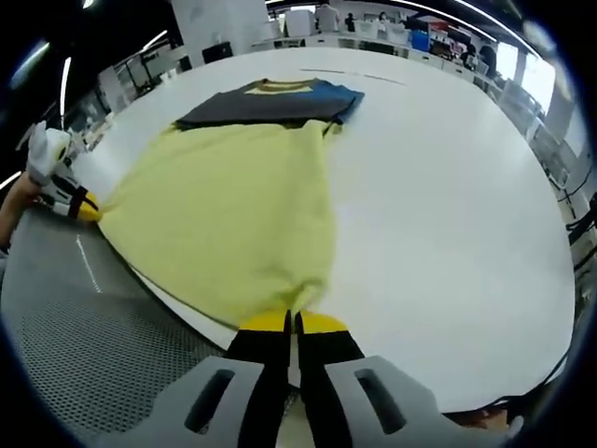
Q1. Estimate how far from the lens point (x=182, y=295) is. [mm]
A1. 135 mm

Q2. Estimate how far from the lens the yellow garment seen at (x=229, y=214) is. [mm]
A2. 168 mm

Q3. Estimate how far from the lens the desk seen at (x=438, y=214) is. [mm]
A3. 144 mm

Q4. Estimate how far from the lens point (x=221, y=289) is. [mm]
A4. 133 mm

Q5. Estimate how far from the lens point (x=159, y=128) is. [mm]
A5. 347 mm

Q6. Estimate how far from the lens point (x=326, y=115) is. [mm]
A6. 221 mm

